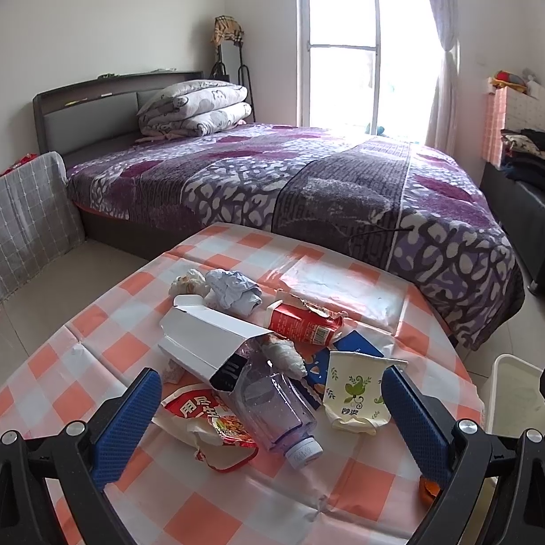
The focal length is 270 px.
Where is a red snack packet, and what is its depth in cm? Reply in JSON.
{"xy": [293, 318], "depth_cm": 33.1}
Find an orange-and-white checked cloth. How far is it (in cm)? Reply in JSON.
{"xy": [342, 517], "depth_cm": 18.5}
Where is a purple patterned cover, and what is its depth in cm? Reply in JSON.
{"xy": [397, 205], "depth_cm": 49.6}
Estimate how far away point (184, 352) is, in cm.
27.1
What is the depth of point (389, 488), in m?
0.202
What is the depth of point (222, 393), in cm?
26.8
